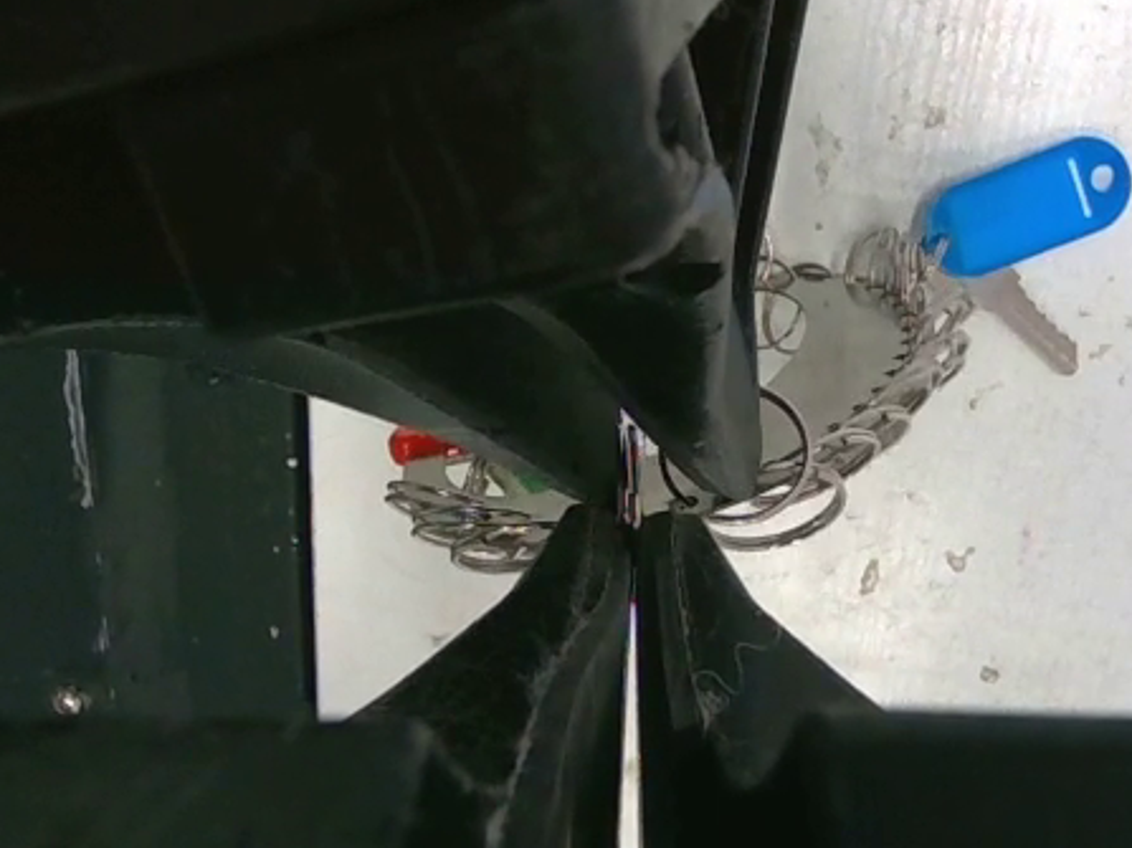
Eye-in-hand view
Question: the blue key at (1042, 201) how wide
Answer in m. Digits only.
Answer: 0.021

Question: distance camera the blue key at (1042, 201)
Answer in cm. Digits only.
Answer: 24.9

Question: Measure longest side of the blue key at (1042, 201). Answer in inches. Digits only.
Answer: 1.9

